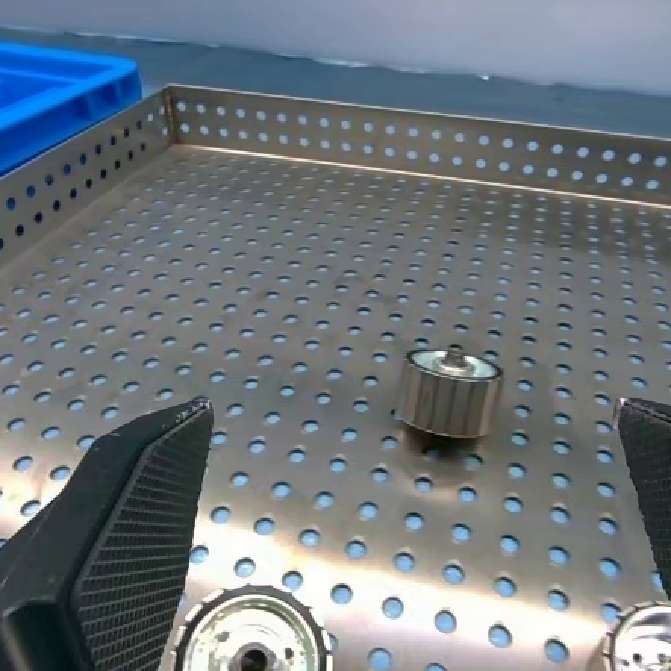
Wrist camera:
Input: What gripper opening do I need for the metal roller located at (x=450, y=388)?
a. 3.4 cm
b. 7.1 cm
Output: a
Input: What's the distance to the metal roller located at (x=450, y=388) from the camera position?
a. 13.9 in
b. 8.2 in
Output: b
